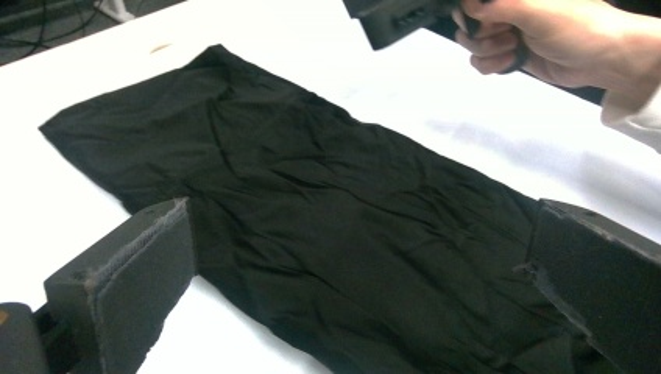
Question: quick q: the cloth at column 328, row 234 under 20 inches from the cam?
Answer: Yes.

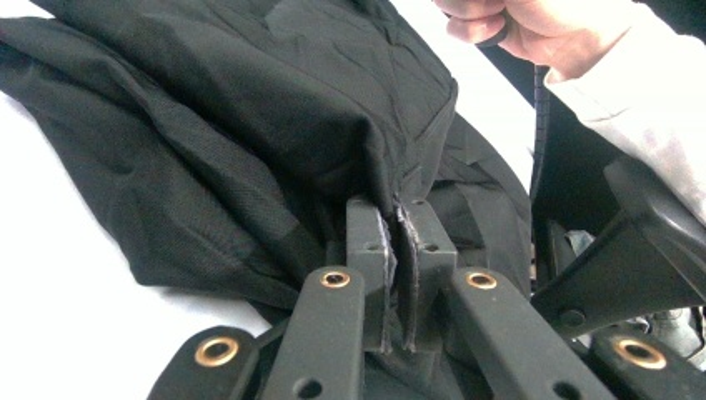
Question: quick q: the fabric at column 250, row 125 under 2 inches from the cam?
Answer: No.

